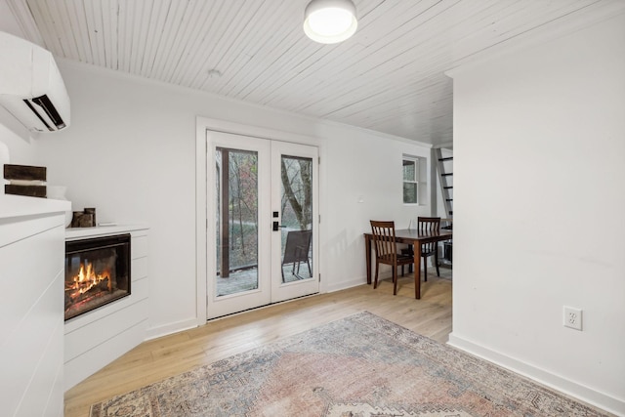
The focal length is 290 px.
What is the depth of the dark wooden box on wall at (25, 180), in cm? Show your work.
Opposite edges: (3, 177), (46, 177)
True size ≈ 18.9 cm
Size in the image = 46 − 3 = 43 px
Distance = focal length × true size / size in the image = 290 × 18.9 / 43 = 127.5 cm
